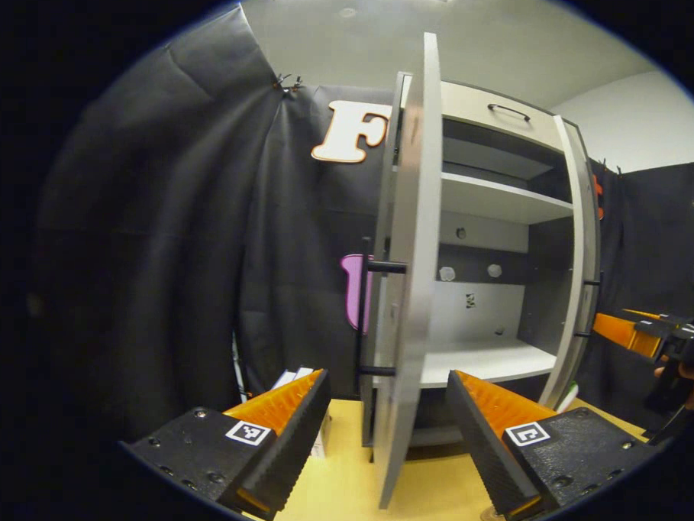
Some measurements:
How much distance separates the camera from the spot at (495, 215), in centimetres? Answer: roughly 56.1 centimetres
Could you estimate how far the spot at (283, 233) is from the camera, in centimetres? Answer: roughly 76.2 centimetres
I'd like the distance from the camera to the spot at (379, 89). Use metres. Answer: roughly 0.718 metres
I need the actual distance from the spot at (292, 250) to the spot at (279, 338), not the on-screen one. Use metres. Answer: roughly 0.332 metres
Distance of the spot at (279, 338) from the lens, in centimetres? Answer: roughly 76.3 centimetres
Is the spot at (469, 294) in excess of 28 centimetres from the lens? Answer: yep
